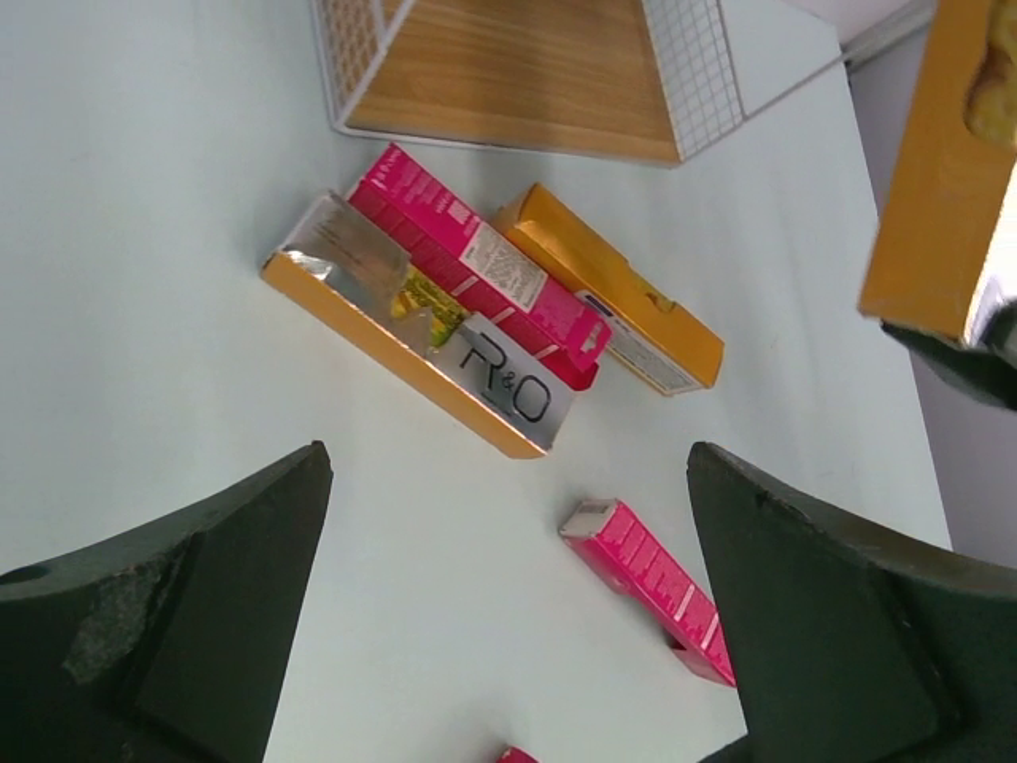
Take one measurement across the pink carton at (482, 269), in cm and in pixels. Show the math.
Actual size ≈ 18.4 cm
Opposite edges: (367, 172), (595, 363)
Size in the image = √((595 − 367)² + (363 − 172)²) = 297 px
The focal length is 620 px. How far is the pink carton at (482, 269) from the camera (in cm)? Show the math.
Distance = focal length × actual size / size in the image = 620 × 18.4 / 297 = 38.4 cm
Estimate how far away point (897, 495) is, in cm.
64.1
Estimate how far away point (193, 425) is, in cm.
30.4
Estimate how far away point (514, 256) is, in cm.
38.2
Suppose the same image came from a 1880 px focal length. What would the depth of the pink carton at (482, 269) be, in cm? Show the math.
Distance = focal length × actual size / size in the image = 1880 × 18.4 / 297 = 116.5 cm
